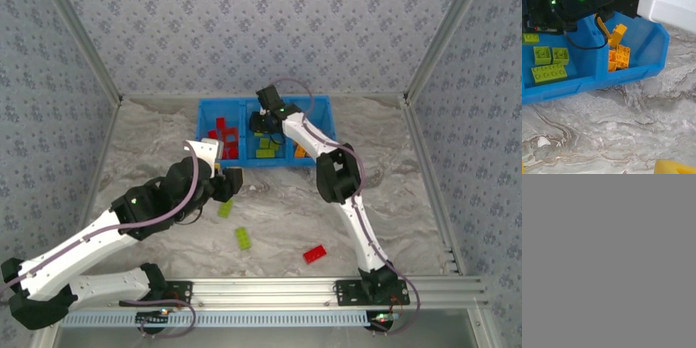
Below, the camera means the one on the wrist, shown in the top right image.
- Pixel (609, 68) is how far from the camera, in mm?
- 486 mm
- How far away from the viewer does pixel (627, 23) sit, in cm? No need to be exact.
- 56 cm
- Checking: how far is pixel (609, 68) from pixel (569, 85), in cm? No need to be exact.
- 11 cm
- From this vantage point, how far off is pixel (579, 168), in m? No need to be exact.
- 0.39 m
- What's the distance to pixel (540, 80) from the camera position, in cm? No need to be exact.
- 43 cm
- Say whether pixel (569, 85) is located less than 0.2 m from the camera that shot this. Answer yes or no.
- no
